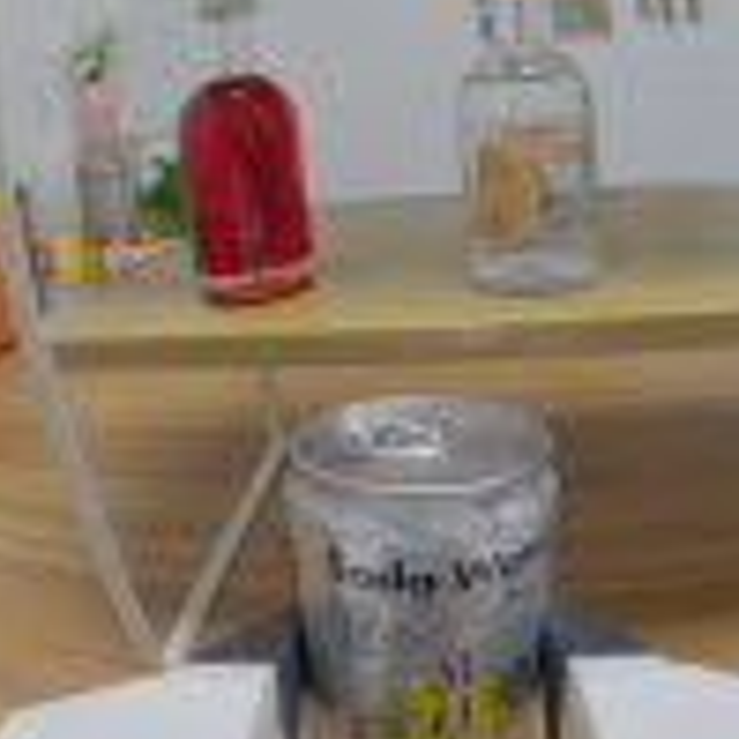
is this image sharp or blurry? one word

Blurry

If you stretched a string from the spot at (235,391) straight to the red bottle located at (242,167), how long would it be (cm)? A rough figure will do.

35

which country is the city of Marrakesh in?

Marrakesh is in Morocco.

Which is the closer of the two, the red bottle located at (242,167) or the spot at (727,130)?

red bottle located at (242,167)

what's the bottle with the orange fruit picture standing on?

a light wooden tabletop

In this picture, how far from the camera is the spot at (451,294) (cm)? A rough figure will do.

19

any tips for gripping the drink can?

grip the sides gently, keep it upright

